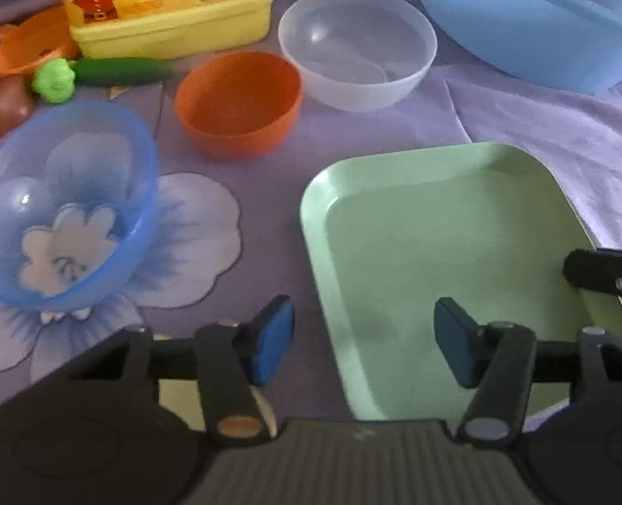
Prompt: What distance separates the opaque orange bowl located at [239, 103] from the camera? In cm, please. A rough figure will do.
Response: ~22 cm.

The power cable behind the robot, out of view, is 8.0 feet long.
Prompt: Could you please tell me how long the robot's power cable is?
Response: 8.0 feet

Prompt: In this picture, how far from the camera is pixel [578, 188]? In cm, please. A rough figure will do.
Response: ~21 cm.

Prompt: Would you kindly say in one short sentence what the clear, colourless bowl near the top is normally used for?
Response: It is normally used for holding or serving food.

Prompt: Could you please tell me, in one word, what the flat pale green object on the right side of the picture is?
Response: Tray

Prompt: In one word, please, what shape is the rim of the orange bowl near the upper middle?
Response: Round

